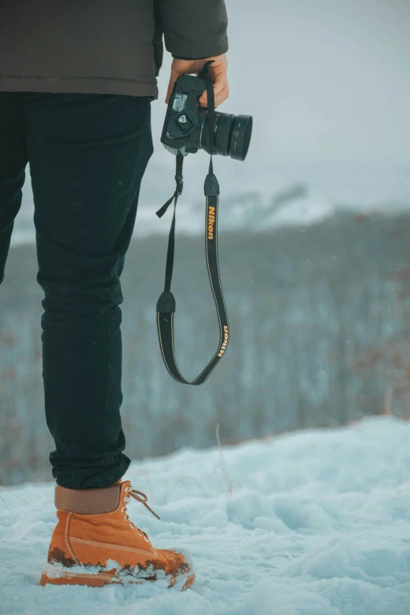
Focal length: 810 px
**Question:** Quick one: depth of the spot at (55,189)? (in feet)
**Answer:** 4.7

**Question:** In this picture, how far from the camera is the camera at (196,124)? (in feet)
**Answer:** 5.2

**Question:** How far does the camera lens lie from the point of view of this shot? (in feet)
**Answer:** 5.3

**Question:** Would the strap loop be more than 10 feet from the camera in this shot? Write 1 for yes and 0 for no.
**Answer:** 0

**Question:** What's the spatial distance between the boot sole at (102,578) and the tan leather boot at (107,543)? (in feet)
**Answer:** 0.2

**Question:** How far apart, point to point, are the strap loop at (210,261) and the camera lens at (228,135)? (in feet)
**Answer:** 0.8

